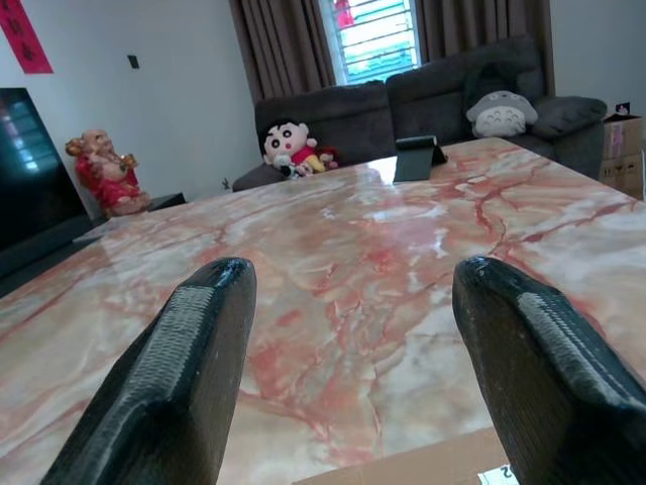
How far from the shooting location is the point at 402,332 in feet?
0.965

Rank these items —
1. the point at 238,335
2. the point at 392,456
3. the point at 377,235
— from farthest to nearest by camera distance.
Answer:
1. the point at 377,235
2. the point at 392,456
3. the point at 238,335

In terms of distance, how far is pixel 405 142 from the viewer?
0.687 meters

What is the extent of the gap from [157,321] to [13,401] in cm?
37.7

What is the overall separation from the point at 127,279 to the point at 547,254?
19.84 inches

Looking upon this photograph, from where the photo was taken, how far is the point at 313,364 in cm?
28.7

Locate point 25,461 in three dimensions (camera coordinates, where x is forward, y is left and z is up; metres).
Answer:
(0.267, 0.197, -0.146)

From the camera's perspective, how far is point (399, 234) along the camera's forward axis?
0.465m

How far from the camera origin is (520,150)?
689 mm

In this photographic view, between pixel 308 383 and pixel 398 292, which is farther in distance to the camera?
pixel 398 292

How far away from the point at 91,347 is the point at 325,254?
0.255 metres

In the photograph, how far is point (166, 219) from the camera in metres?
0.836

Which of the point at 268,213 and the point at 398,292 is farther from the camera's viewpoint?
the point at 268,213

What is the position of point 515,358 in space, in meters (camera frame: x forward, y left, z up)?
(0.071, -0.034, -0.021)

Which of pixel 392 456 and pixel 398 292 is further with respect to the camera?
pixel 398 292

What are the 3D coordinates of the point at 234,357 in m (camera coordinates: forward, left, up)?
(0.082, 0.018, -0.023)

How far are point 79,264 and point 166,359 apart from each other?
0.742 meters

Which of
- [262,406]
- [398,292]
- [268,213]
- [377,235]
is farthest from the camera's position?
[268,213]

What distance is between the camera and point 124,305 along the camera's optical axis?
0.467 m

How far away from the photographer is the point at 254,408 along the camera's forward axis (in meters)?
0.260

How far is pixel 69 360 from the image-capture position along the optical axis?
381mm

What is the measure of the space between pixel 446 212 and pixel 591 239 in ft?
0.553

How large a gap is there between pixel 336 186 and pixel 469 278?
0.668 m
